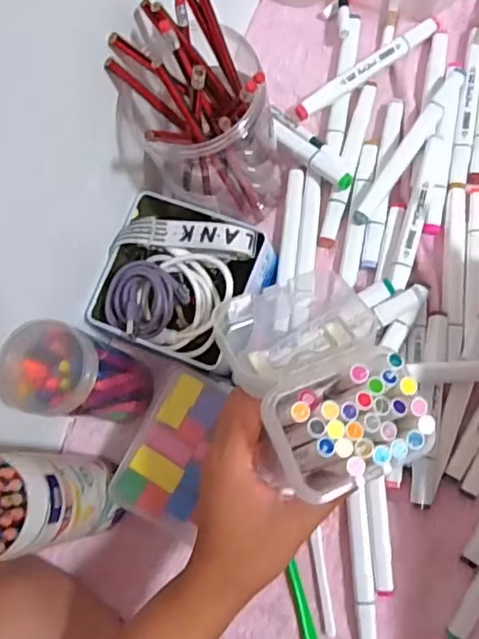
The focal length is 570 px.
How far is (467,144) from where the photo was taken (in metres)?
0.482

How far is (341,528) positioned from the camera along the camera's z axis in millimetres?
434

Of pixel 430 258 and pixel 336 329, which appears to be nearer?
pixel 336 329

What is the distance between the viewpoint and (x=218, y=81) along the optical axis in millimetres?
423

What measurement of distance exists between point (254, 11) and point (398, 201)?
9.35 inches

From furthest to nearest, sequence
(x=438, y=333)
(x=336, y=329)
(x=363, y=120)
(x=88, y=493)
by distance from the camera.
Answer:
(x=363, y=120), (x=438, y=333), (x=88, y=493), (x=336, y=329)

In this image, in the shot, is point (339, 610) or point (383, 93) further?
point (383, 93)

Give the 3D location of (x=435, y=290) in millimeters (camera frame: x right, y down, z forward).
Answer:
(162, -23, 460)

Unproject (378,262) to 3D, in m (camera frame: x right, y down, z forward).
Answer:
(0.117, -0.047, 0.473)

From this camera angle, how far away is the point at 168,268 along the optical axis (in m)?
0.455

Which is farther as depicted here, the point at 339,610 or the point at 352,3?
the point at 352,3

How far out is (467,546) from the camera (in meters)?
0.411

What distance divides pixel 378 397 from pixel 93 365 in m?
0.189

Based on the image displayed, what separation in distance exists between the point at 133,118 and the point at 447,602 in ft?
1.418

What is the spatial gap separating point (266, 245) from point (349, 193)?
3.73 inches

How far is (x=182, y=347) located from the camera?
17.97 inches

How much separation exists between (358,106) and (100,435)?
36.8cm

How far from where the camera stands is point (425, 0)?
1.737 ft

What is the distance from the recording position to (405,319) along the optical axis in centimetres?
43.8

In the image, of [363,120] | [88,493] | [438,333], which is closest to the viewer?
[88,493]

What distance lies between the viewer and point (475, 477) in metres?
0.420

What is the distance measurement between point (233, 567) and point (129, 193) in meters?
0.298

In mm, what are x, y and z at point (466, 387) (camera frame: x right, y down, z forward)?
(175, 53, 425)
